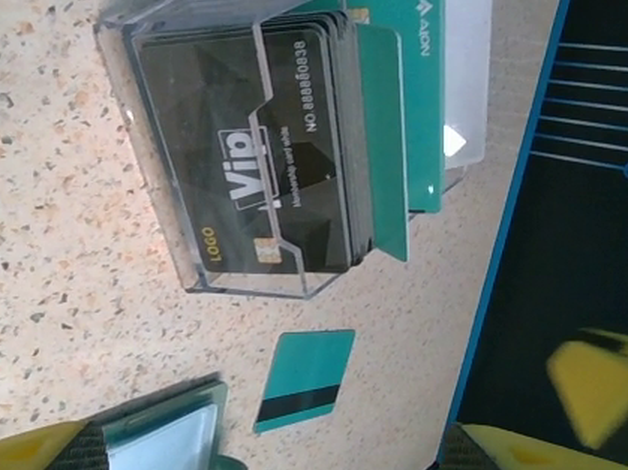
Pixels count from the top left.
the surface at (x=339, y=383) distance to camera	36.4 centimeters
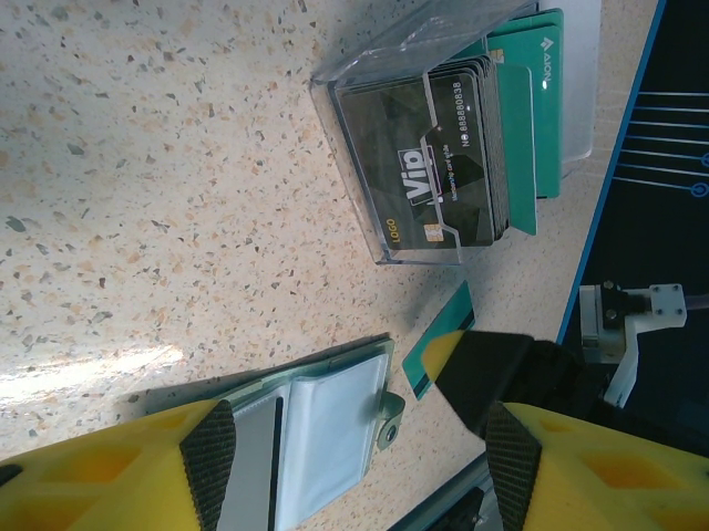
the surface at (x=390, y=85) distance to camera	16.8 centimeters
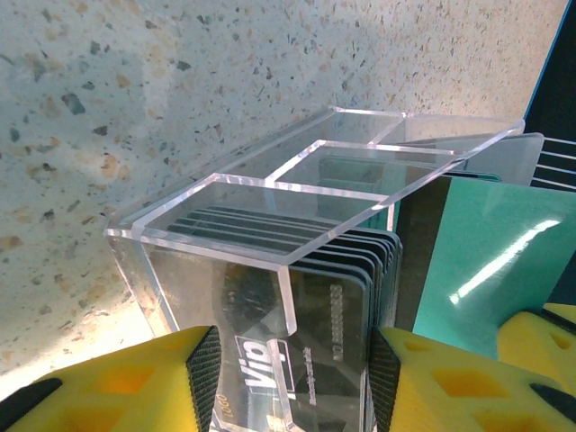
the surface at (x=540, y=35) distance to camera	35.9 centimeters
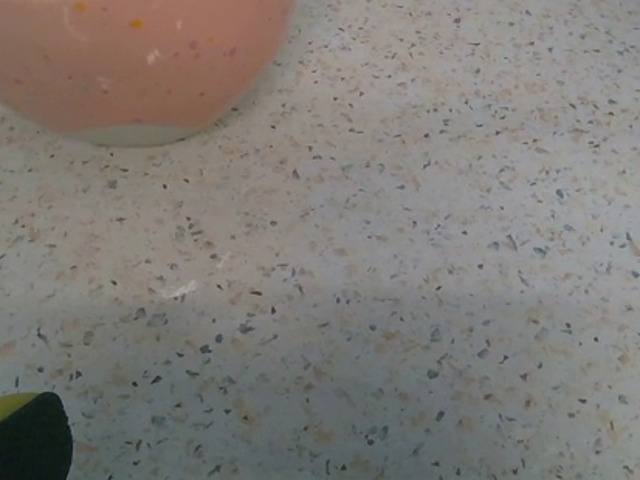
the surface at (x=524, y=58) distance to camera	24.0 centimeters
